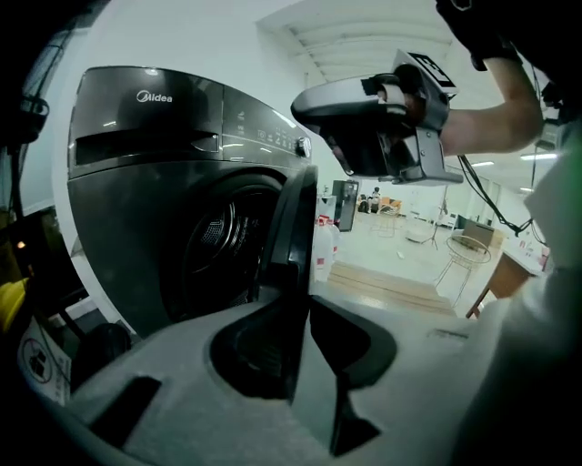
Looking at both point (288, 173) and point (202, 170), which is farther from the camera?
point (288, 173)

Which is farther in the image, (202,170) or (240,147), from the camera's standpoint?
(240,147)

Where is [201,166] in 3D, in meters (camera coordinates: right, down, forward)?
(-0.131, -0.092, 0.162)

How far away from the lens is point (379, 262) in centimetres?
154.4

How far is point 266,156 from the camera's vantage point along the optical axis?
0.873 feet

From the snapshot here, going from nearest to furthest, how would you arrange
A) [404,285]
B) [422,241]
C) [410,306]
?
[410,306] → [404,285] → [422,241]

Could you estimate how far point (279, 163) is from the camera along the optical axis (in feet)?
1.014

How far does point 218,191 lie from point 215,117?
4.57 inches

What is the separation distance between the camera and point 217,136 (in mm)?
168

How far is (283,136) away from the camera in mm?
297

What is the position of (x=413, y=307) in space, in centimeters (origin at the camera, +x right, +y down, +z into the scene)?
(102.9, 65.8, 87.7)

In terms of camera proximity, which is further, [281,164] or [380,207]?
[380,207]

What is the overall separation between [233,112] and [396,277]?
1.784m

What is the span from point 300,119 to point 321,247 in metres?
0.863

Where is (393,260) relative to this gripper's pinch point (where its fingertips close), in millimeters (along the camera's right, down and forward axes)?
(1289, 334, 1448)

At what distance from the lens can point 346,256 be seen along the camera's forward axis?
1.695 m

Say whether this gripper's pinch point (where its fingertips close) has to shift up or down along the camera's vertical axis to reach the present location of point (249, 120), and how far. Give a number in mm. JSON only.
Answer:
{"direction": "up", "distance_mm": 256}

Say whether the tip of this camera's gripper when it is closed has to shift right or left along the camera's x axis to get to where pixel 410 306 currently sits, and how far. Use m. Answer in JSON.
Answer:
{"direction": "right", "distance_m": 1.002}

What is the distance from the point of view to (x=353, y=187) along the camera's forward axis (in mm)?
2219

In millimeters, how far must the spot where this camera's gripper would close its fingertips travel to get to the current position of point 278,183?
276

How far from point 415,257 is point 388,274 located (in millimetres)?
752

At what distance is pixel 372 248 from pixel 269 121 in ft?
6.854

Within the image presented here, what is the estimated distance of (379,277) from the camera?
4.243ft

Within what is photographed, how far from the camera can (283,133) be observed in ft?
0.965

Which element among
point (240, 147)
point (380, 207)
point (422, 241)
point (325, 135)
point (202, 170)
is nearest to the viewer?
point (325, 135)

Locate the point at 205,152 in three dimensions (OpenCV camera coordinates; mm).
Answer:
(-128, -114, 162)

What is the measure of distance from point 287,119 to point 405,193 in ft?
14.868
